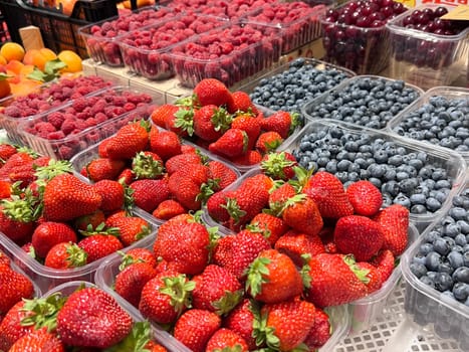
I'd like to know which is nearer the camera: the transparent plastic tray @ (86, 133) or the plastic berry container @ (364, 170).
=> The plastic berry container
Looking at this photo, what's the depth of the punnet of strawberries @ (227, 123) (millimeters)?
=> 666 millimetres
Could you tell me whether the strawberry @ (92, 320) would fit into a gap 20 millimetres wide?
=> No
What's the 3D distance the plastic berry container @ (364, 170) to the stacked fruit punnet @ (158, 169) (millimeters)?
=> 192 millimetres
